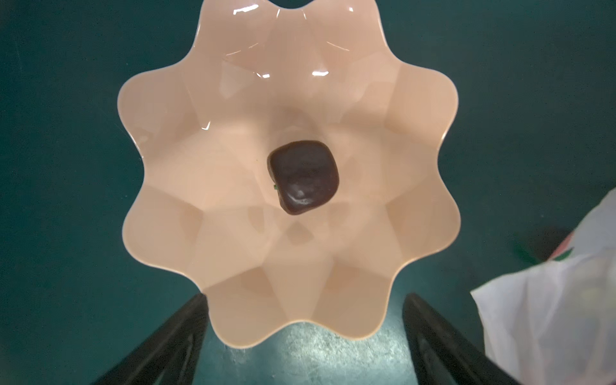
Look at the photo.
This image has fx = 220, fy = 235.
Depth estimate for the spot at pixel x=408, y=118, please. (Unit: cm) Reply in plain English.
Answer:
Maybe 18.5 centimeters.
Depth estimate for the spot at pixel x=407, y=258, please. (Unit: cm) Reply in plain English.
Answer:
Maybe 17.3 centimeters.
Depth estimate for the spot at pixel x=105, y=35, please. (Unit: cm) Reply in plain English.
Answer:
Maybe 20.9 centimeters.
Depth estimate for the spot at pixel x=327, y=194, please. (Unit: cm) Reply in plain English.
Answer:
Maybe 17.4 centimeters.
